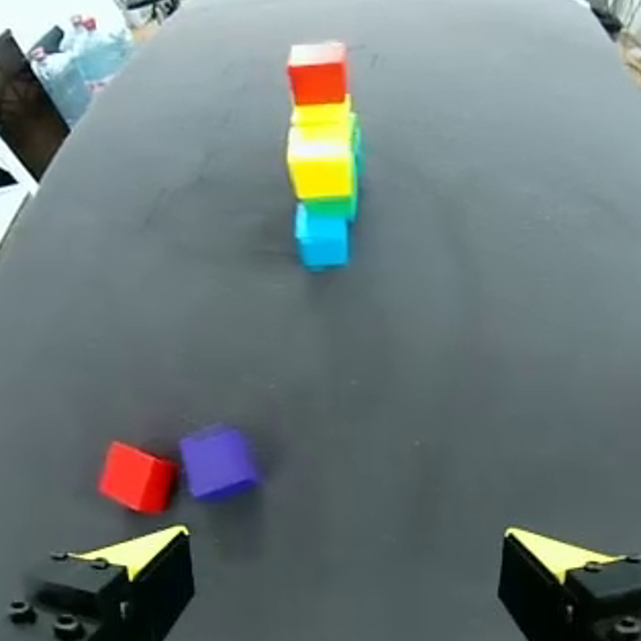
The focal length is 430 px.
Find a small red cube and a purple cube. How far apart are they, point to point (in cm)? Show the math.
Small red cube: pixel (135, 480), depth ~ 21.3 cm
Purple cube: pixel (217, 452), depth ~ 21.5 cm
Difference across the image ~ 5.2 cm
Depth difference = 21.5 - 21.3 = 0.2 cm
Total distance = sqrt(difference across the image**2 + depth difference**2) = sqrt(5.2**2 + 0.2**2) = 5.2 cm
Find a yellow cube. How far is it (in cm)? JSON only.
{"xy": [321, 164], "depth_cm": 20.4}
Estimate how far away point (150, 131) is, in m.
0.347
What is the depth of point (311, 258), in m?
0.271
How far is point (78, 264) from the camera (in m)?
0.297
